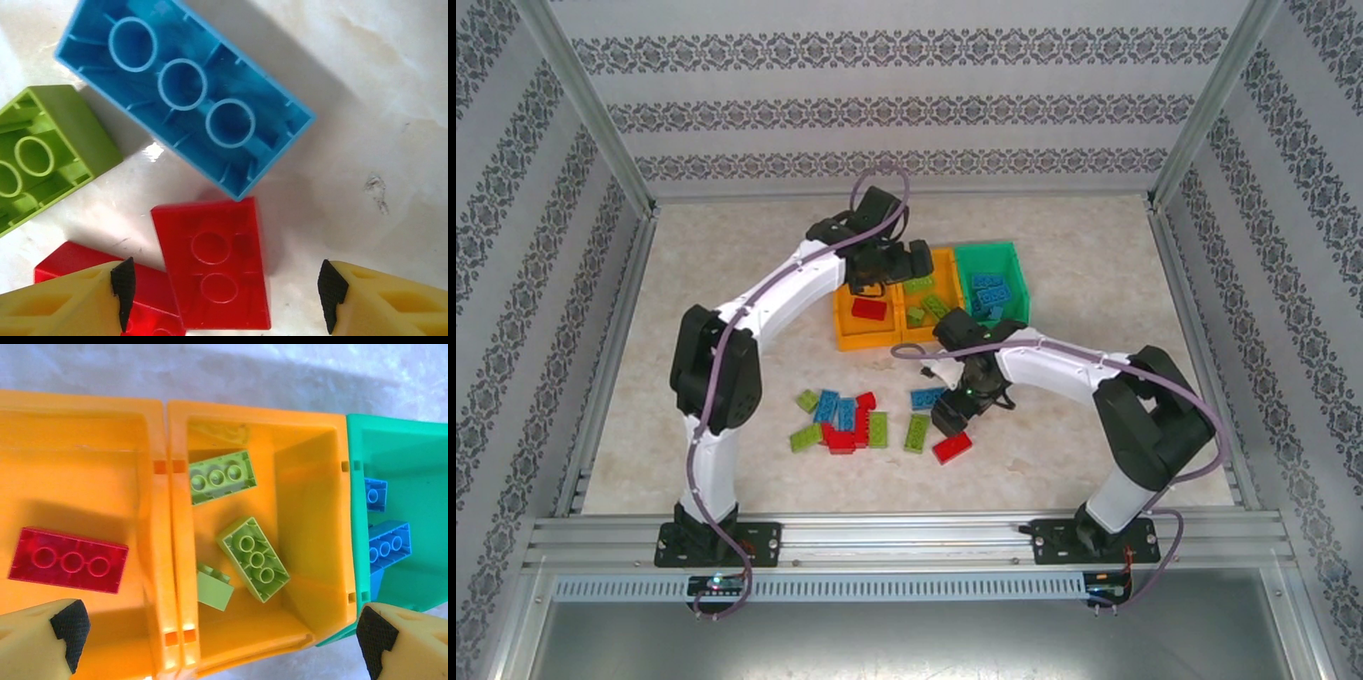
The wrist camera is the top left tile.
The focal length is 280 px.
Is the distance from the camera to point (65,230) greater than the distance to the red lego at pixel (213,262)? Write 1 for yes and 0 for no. 1
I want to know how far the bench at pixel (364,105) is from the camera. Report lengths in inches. Around 3.4 in.
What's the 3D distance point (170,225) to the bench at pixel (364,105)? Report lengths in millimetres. Roughly 73 mm in a straight line.
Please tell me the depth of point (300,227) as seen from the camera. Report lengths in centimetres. Around 10.4 cm.
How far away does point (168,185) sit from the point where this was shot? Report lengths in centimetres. Approximately 10.7 cm.
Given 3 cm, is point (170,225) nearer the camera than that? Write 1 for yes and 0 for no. 0
